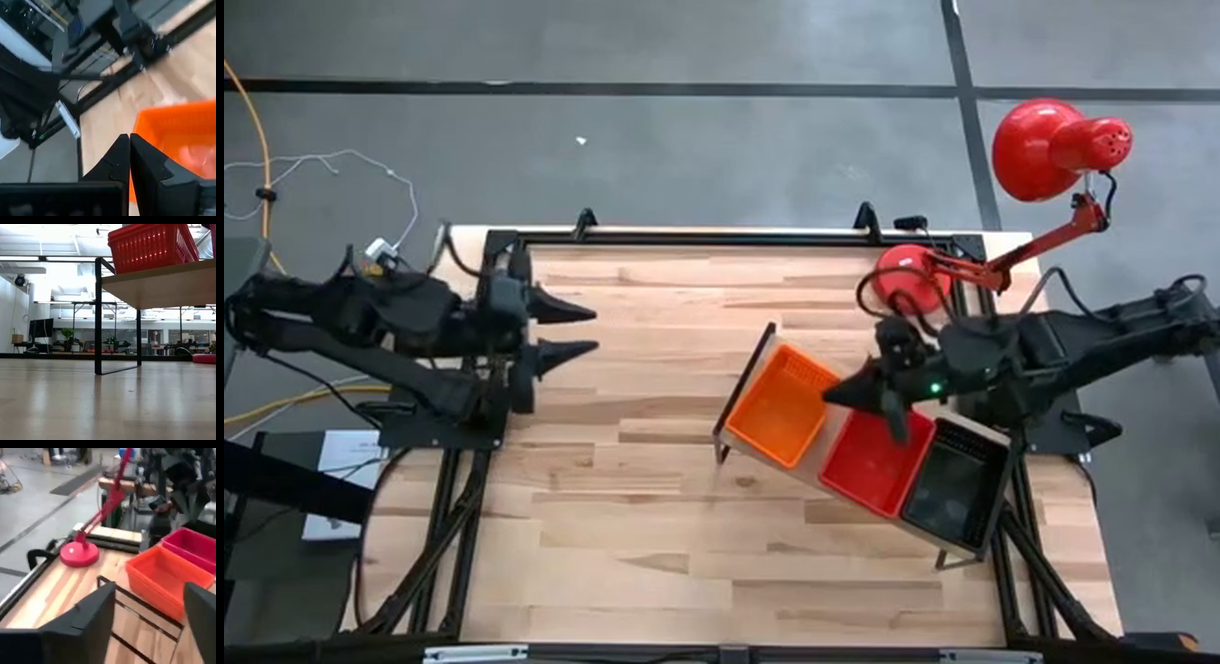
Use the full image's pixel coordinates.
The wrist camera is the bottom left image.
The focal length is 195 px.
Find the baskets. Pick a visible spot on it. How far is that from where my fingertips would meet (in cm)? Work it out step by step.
Where the fingertips would meet: pixel (153, 591), depth ≈ 11.0 cm
Baskets: pixel (173, 577), depth ≈ 47.0 cm
Ahead = object depth - fingertip depth = 47.0 - 11.0 = 36.0 cm
Right of the fingertips ≈ 8.2 cm
Down from the fingertips ≈ 3.0 cm
Straight-line distance = √(ahead² + right² + down²) = √(36.0² + 8.2² + 3.0²) = 37.0 cm
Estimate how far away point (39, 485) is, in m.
4.115
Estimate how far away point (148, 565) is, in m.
0.461
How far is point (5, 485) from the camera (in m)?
3.679
